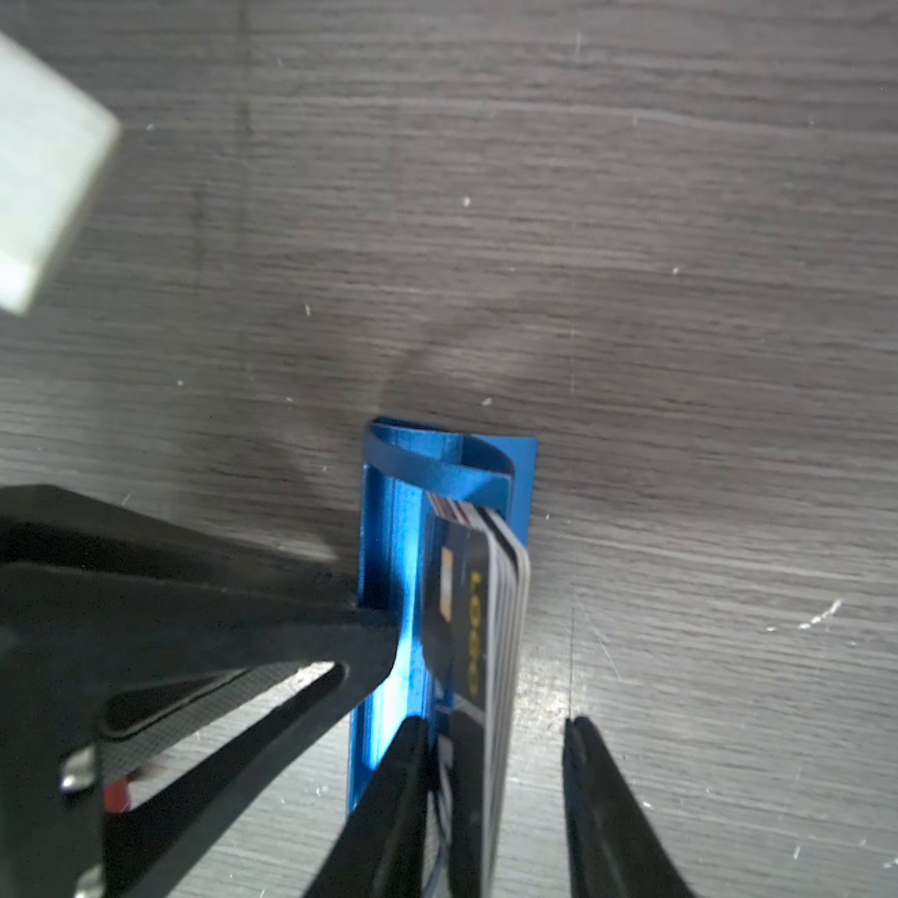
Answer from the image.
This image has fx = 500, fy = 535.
Reaching the small blue plastic stand at pixel <387, 544> means the fingers travel 1.3 inches left, 0.4 inches up and 1.6 inches forward.
